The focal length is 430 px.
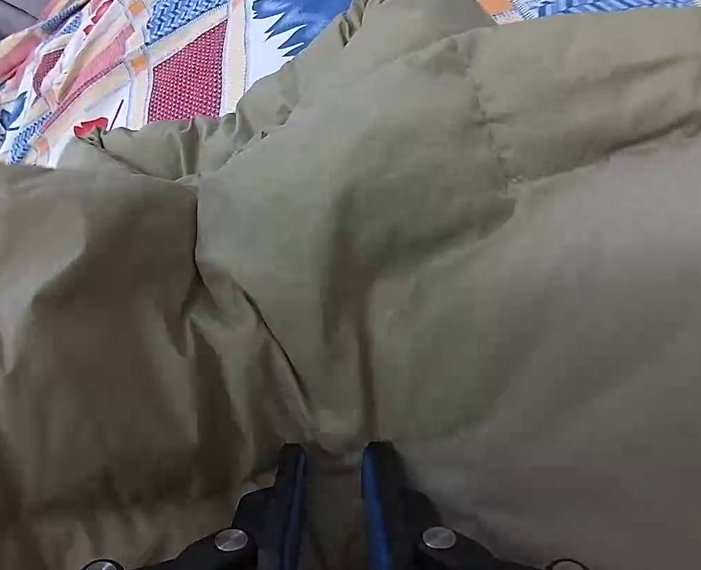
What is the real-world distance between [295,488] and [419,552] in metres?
0.033

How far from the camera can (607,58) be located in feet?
0.265

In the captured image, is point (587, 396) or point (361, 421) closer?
point (587, 396)

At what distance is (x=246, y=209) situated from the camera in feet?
0.390

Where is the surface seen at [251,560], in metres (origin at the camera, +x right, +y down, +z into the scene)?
(-0.018, 0.048, 0.063)

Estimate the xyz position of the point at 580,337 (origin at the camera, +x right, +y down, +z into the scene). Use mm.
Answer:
(47, 9, 79)

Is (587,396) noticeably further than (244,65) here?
No

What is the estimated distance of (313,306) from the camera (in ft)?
0.349

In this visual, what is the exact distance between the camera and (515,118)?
9.1 centimetres

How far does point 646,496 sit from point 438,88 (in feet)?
0.340

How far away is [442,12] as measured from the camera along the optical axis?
0.365 feet

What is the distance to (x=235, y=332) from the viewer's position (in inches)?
4.42

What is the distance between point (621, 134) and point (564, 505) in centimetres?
8.5

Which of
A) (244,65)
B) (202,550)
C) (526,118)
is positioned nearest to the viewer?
(202,550)

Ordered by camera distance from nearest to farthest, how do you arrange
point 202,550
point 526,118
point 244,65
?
point 202,550 < point 526,118 < point 244,65

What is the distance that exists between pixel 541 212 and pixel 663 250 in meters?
0.029

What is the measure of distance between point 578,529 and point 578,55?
0.363ft

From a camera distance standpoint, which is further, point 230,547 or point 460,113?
point 460,113

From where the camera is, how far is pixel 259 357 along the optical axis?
0.364 ft

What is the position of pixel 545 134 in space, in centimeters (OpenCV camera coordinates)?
(4.5, -3.6, 8.8)

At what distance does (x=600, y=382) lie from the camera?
76 millimetres

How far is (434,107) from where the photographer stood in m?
0.096

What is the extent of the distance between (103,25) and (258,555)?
1.912 ft
